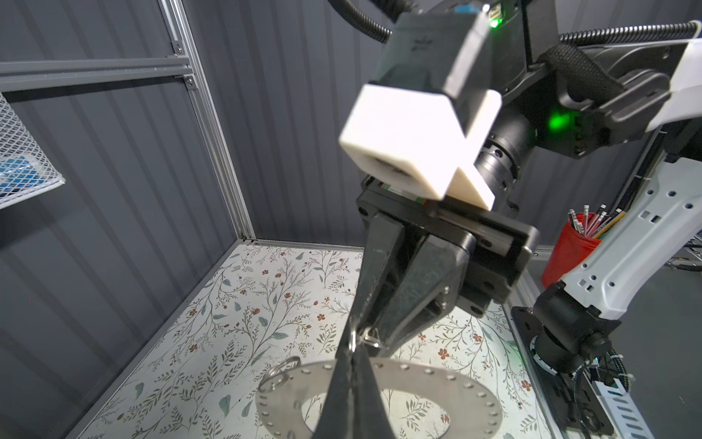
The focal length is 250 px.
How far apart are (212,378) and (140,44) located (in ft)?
1.978

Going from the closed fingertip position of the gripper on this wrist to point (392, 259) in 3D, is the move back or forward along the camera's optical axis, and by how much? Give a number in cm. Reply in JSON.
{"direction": "forward", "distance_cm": 4.5}

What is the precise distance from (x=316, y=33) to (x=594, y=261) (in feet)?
1.984

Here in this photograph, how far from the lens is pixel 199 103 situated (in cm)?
60.6

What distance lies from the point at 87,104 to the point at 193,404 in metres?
0.494

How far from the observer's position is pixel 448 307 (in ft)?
0.510

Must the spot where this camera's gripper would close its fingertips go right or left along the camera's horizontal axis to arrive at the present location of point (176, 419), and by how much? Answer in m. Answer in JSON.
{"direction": "left", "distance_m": 0.279}

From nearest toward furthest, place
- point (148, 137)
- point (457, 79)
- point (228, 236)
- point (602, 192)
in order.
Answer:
point (457, 79)
point (148, 137)
point (602, 192)
point (228, 236)

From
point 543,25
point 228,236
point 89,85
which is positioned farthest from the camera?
point 228,236

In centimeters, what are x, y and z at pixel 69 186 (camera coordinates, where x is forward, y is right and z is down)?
(38.7, -44.5, -4.9)

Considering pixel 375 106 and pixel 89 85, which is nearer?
pixel 375 106

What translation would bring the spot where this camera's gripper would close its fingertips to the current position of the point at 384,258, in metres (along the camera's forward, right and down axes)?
(0.041, 0.019, -0.031)

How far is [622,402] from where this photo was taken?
379 mm

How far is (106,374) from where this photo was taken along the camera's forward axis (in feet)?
1.494

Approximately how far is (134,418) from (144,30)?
2.137ft

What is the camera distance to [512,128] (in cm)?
16.7

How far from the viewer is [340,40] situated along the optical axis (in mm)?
508

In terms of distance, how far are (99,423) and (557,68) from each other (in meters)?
0.704

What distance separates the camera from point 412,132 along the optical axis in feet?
0.232

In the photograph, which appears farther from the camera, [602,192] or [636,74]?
[602,192]

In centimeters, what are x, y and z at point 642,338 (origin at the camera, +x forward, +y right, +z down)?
(45.4, 53.8, 20.5)

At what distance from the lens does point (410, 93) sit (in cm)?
7.2

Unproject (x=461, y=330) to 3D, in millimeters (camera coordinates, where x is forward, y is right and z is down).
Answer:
(488, 219, 205)

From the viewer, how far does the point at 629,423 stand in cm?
35.8

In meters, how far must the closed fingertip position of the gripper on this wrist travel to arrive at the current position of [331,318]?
0.460

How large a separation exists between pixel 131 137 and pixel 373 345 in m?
0.591

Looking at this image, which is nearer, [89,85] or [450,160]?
[450,160]
